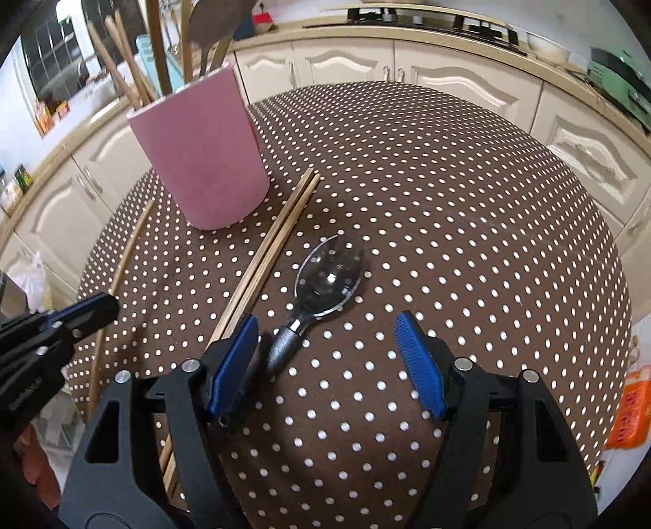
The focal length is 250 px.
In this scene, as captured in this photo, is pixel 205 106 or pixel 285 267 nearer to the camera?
pixel 205 106

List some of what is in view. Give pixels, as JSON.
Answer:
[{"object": "clear-bowled spoon", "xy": [326, 281]}]

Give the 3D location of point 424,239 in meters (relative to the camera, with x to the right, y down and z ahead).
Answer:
(0.062, -0.008, 0.152)

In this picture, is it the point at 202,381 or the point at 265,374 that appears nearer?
the point at 202,381

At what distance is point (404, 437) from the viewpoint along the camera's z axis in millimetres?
90

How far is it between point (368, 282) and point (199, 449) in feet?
0.386

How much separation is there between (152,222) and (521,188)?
1.130 feet

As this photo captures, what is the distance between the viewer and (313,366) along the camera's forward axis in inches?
4.61

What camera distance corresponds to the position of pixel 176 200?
16.7cm

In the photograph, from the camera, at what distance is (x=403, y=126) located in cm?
23.9

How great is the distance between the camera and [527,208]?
156mm

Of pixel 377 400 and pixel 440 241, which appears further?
pixel 440 241

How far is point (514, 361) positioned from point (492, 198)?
4.95 inches

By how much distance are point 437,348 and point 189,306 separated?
143 millimetres

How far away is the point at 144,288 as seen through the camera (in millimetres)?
156

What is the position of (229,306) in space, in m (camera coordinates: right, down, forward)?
(-0.057, 0.032, 0.137)

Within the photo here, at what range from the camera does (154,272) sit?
0.164 meters

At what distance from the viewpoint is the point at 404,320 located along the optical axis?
10.6 centimetres
